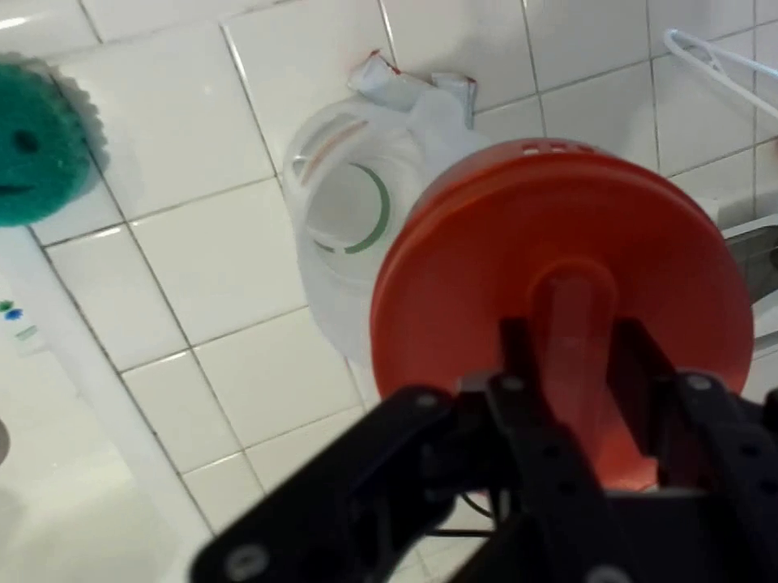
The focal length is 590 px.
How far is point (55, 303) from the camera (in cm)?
43.3
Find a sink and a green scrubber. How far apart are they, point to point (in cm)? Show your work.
Sink: pixel (68, 454), depth ≈ 67.8 cm
Green scrubber: pixel (10, 141), depth ≈ 35.7 cm
Difference across the image ≈ 33.0 cm
Depth difference = 67.8 - 35.7 = 32.1 cm
Total distance = √(difference across the image² + depth difference²) = √(33.0² + 32.1²) = 46.0 cm
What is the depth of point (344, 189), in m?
0.465
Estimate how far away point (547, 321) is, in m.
0.164
